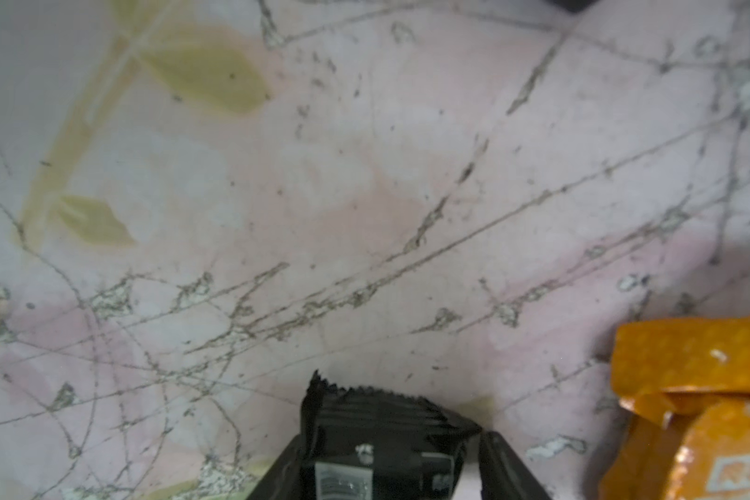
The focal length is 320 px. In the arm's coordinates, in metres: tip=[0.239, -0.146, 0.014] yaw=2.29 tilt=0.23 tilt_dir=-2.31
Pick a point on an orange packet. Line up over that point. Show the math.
Orange packet: at (726, 387)
Spot straight below the gripper: (397, 452)
Offset right in the picture ≈ 0.074 m
Offset up in the picture ≈ 0.032 m
Picture right, in the arm's axes = (cos(yaw), sin(yaw)) = (cos(2.29), sin(2.29)) = (-0.659, 0.752)
Picture up, in the arm's axes = (-sin(yaw), cos(yaw)) = (-0.752, -0.659)
Move = offset right × picture right + offset up × picture up = 0.074 × (-0.659, 0.752) + 0.032 × (-0.752, -0.659) = (-0.073, 0.035) m
New position = tip + move = (0.239, -0.146) + (-0.073, 0.035) = (0.166, -0.111) m
Distance to move = √((-0.073)² + 0.035²) = 0.081 m
Lined up already (within 0.02 m)? 0.081 ≥ 0.02, so no
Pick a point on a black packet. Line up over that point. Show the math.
Black packet: at (361, 479)
Spot straight below the gripper: (397, 452)
Offset right in the picture ≈ -0.008 m
Offset up in the picture ≈ 0.009 m (as if seen from straight overhead; perspective puts the point's pixel below the landing spot)
Picture right, in the arm's axes = (cos(yaw), sin(yaw)) = (cos(2.29), sin(2.29)) = (-0.659, 0.752)
Picture up, in the arm's axes = (-sin(yaw), cos(yaw)) = (-0.752, -0.659)
Move = offset right × picture right + offset up × picture up = -0.008 × (-0.659, 0.752) + 0.009 × (-0.752, -0.659) = (-0.001, -0.012) m
New position = tip + move = (0.239, -0.146) + (-0.001, -0.012) = (0.238, -0.158) m
Distance to move = √((-0.001)² + (-0.012)²) = 0.012 m
Lined up already (within 0.02 m)? 0.012 < 0.02, so yes
